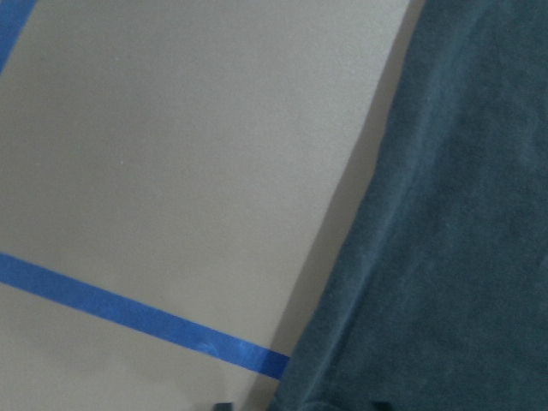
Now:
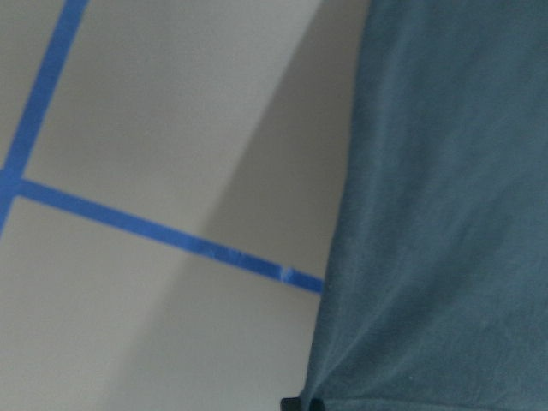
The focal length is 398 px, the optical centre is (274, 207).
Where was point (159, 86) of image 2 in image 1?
[147, 99]
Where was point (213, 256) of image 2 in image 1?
[216, 351]
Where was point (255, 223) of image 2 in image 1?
[280, 301]
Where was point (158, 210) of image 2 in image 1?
[136, 279]
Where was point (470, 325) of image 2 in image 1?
out of view
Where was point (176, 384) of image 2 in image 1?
out of view
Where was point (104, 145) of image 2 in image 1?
[61, 182]
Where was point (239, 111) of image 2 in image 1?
[261, 137]
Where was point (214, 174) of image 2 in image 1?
[222, 227]
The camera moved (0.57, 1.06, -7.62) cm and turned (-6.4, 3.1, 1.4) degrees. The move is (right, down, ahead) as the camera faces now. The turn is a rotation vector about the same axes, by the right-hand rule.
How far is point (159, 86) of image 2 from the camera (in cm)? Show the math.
Same point in image 1: (147, 99)
Lens distortion: small
Without the rotation = (147, 99) rotated by (6.4, -3.1, -1.4) degrees = (114, 51)
Disparity in x = 114 - 159 = -45 px
Pixels from centre = 114 - 274 = -160 px
Depth = (focal length × move right - pixels from centre × move ahead) / disparity = (398 × 0.57 - (-160) × (-7.62)) / (-45) = (226.86 - 1219.2) / (-45) = -992.34 / (-45) = 22.1 cm
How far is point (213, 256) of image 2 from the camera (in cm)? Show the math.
Same point in image 1: (216, 351)
Lens distortion: small
Without the rotation = (216, 351) rotated by (6.4, -3.1, -1.4) degrees = (199, 305)
Disparity in y = 305 - 256 = 49 px
Pixels from centre = 305 - 207 = 98 px
Depth = (focal length × move down - pixels from centre × move ahead) / disparity = (398 × 1.06 - 98 × (-7.62)) / 49 = (421.88 - (-746.76)) / 49 = 1168.64 / 49 = 23.8 cm
